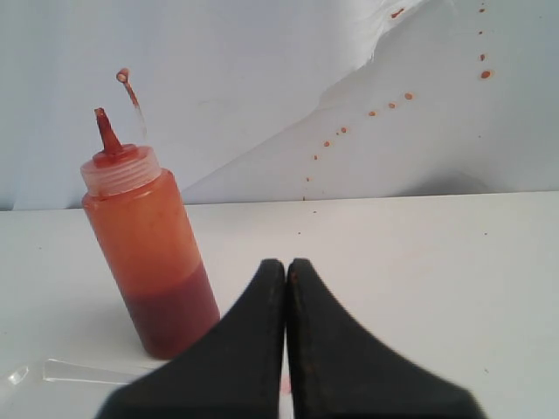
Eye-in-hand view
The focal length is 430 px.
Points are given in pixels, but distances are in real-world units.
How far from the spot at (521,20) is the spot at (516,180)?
Roughly 17.6 centimetres.
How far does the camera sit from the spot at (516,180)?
Around 50.3 centimetres.
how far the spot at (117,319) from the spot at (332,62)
Roughly 33.6 centimetres.
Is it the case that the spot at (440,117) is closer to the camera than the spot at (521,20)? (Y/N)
N.
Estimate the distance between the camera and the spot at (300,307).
8.9 centimetres from the camera.
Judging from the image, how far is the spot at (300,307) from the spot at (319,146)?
It comes to 47.0 centimetres.
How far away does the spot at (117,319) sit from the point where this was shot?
Somewhere near 43.1 centimetres.
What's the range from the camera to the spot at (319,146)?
Somewhere near 54.9 centimetres.
